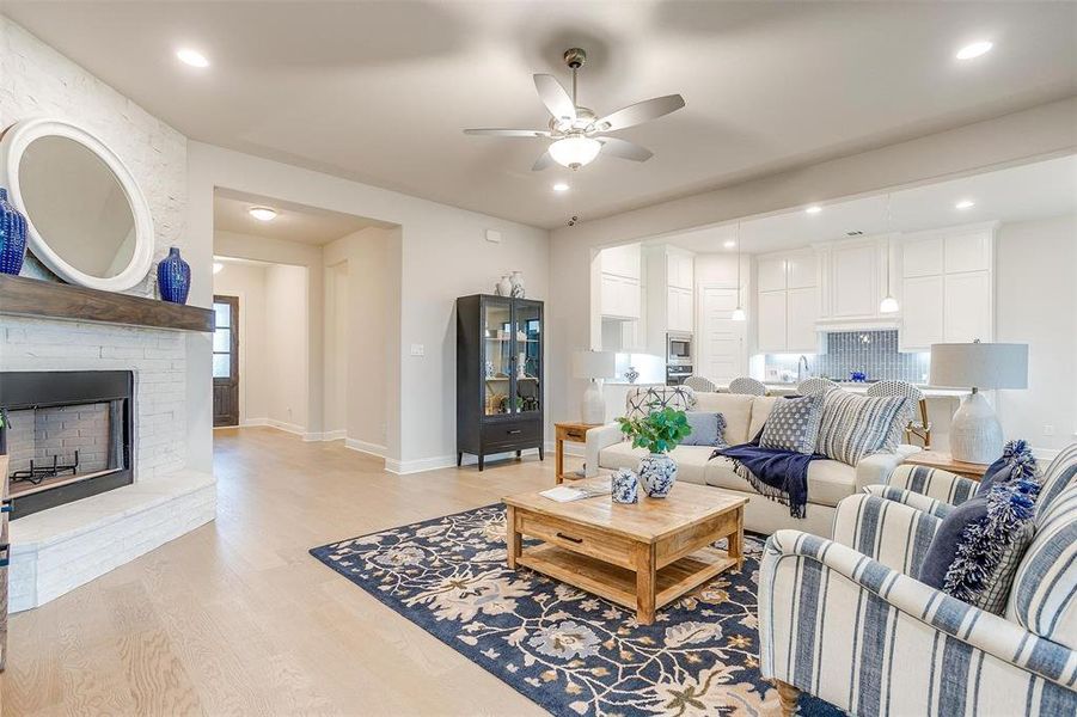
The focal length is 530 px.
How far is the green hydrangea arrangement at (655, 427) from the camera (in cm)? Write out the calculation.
Endpoints: (620, 429), (691, 429)
Physical size ~ 36.2 cm
Apparent size = 691 - 620 = 71 px
Depth = focal length * physical size / apparent size = 530 * 36.2 / 71 = 270.2 cm
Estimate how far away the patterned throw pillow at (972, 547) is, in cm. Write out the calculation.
Endpoints: (1025, 479), (975, 606)
Physical size ~ 32.2 cm
Apparent size = sqrt((1025 - 975)**2 + (606 - 479)**2) = 136 px
Depth = focal length * physical size / apparent size = 530 * 32.2 / 136 = 125.5 cm
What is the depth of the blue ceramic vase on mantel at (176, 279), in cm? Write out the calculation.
Endpoints: (174, 246), (174, 303)
Physical size ~ 37.4 cm
Apparent size = 303 - 246 = 57 px
Depth = focal length * physical size / apparent size = 530 * 37.4 / 57 = 347.8 cm
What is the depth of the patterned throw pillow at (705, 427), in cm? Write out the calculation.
Endpoints: (680, 443), (726, 443)
Physical size ~ 35.7 cm
Apparent size = 726 - 680 = 46 px
Depth = focal length * physical size / apparent size = 530 * 35.7 / 46 = 411.3 cm
